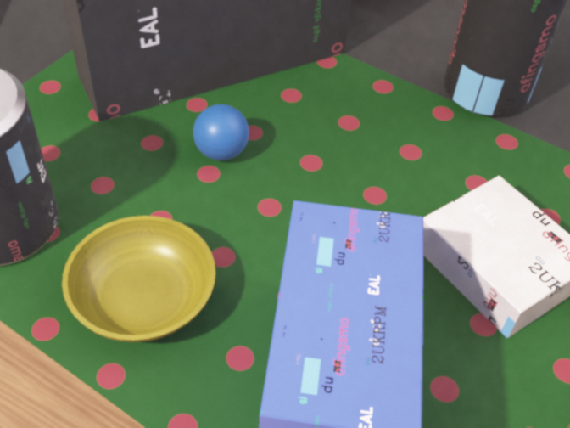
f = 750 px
| the bowl at pixel (x=138, y=278) depth value | 46.7 cm |
| depth separation point (x=286, y=372) to the box at pixel (x=505, y=255) | 11.6 cm |
| point (x=103, y=201) to the box at pixel (x=505, y=255) dist | 26.7 cm |
| point (x=539, y=250) camera depth | 46.5 cm |
| the ball at pixel (x=220, y=132) observed depth | 51.3 cm |
| Euclidean the ball at pixel (x=220, y=132)–point (x=286, y=372) | 21.7 cm |
| estimated depth of point (x=461, y=154) | 55.9 cm |
| viewer distance to point (x=103, y=201) | 51.2 cm |
